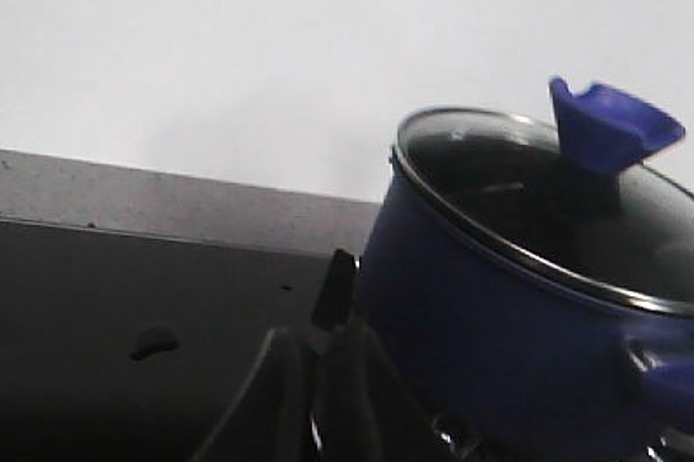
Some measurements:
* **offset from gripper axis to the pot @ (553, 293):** 8.5 centimeters right, 8.5 centimeters down
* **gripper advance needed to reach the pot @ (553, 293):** 17.1 centimeters
